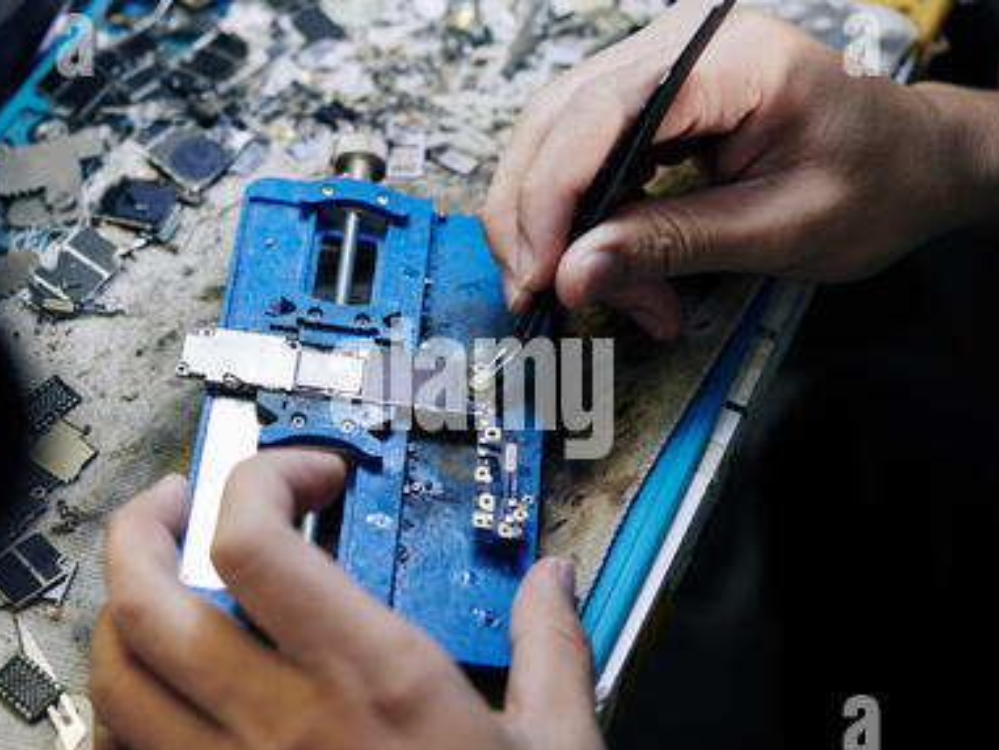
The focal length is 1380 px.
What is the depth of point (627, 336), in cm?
40.8
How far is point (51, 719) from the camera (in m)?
0.349
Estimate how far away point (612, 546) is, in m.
0.376
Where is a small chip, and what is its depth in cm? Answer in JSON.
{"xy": [22, 572], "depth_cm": 36.4}
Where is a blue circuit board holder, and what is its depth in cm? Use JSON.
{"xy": [389, 462], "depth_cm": 36.8}
